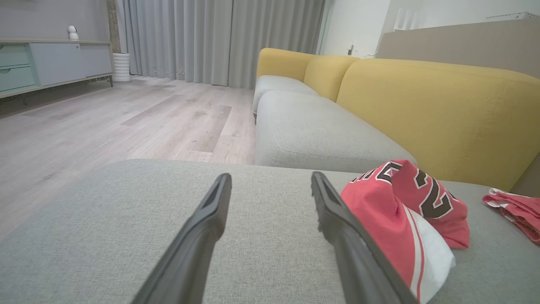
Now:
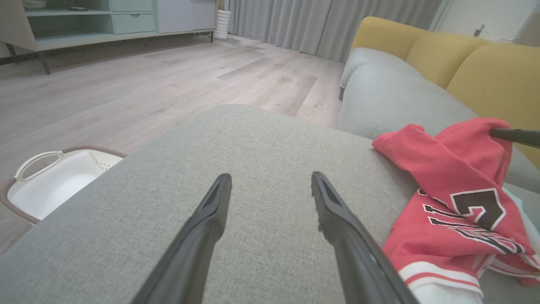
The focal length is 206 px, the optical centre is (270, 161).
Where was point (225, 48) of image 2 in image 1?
[128, 91]
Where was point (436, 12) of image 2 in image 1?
[318, 38]
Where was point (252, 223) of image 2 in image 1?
out of view
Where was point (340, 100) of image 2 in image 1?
[255, 125]
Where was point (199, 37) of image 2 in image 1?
[97, 83]
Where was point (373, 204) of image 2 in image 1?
[263, 242]
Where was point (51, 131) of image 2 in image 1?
out of view
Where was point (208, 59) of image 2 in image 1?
[108, 106]
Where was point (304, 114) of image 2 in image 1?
[223, 145]
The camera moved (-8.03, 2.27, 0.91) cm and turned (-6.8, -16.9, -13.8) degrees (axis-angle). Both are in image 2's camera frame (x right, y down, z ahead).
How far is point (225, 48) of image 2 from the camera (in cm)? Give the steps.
In image 1: (128, 91)
Lens distortion: small
Without the rotation = (128, 91) rotated by (6.8, 16.9, 13.8) degrees = (220, 51)
Shift in x = 220 − 225 = -5 px, too small to triangulate
Estimated depth ≈ 257.3 cm
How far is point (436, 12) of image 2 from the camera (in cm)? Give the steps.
In image 1: (318, 38)
Lens distortion: too large to triangulate
Estimated depth ≈ 266.9 cm
